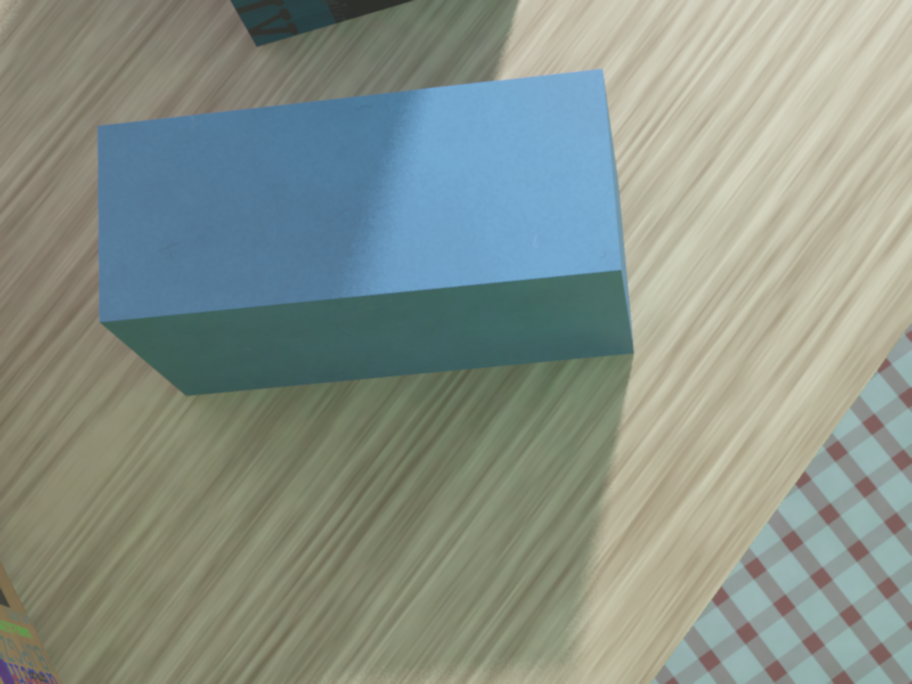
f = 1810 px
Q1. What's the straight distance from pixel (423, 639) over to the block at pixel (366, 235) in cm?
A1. 9cm

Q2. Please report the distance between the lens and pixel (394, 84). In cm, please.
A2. 39cm

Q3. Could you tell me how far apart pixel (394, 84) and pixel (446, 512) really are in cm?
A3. 9cm

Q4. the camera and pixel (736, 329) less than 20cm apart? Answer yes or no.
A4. no

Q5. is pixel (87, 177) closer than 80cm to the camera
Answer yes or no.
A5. yes

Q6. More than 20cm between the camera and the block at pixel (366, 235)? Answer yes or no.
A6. yes

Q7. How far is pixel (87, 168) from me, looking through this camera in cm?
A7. 39cm

